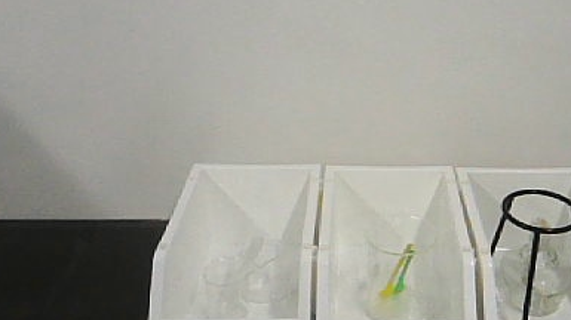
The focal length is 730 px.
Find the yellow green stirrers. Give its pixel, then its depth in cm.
(395, 286), 81.6 cm
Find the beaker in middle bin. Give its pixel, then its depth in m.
(393, 240), 0.893 m
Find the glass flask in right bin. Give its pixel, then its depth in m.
(549, 294), 0.813 m
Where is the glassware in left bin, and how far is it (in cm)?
(229, 288), 82.4 cm
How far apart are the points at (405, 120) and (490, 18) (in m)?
0.164
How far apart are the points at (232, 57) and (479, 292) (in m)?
0.407
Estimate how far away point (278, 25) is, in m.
0.869
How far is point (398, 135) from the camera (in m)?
0.927
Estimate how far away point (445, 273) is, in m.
0.861
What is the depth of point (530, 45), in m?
0.874
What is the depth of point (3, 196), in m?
0.966
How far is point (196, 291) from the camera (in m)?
0.828
